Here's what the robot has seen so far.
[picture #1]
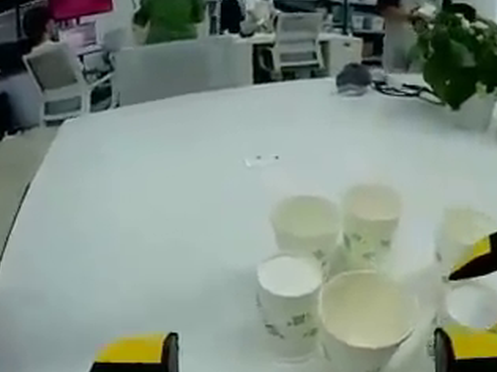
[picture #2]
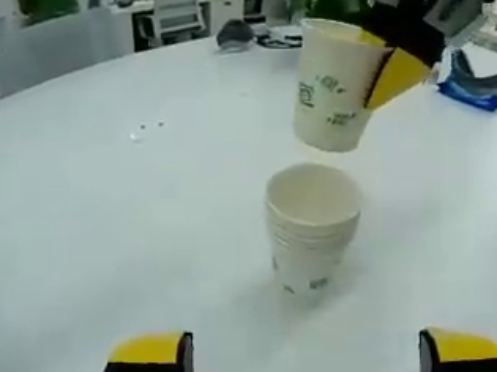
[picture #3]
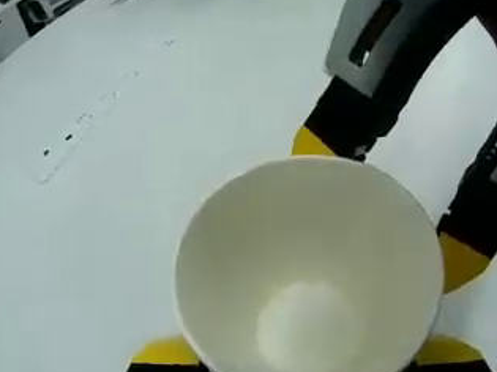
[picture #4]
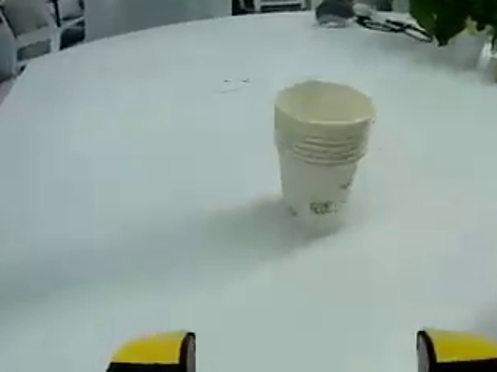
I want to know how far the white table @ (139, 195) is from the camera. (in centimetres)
Approx. 35.0 centimetres.
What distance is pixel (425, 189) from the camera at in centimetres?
Approx. 33.3 centimetres.
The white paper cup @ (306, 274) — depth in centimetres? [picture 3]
Approx. 10.1 centimetres.
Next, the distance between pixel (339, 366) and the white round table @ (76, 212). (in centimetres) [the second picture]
Approx. 37.0 centimetres.
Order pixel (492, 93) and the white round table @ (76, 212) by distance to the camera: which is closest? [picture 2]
The white round table @ (76, 212).
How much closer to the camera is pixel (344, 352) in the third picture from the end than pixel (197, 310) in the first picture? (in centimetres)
9.6 centimetres.
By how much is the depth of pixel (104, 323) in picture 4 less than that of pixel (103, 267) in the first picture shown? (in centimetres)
17.9 centimetres.
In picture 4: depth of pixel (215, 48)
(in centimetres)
Approx. 75.7 centimetres.
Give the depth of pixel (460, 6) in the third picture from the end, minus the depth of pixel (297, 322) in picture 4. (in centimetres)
-8.4 centimetres.
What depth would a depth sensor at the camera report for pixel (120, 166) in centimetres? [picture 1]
Approx. 68.0 centimetres.
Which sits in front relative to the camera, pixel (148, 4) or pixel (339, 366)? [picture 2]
Pixel (339, 366).
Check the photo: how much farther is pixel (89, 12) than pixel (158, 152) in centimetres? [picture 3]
Approx. 40.2 centimetres.
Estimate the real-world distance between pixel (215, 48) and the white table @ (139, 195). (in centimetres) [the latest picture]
Approx. 53.2 centimetres.
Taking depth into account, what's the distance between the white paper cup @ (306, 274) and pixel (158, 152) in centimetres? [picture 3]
Approx. 23.6 centimetres.
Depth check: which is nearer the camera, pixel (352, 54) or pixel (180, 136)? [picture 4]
Pixel (180, 136).
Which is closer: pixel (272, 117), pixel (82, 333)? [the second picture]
Pixel (82, 333).
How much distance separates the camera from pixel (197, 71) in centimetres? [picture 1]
Approx. 113.8 centimetres.
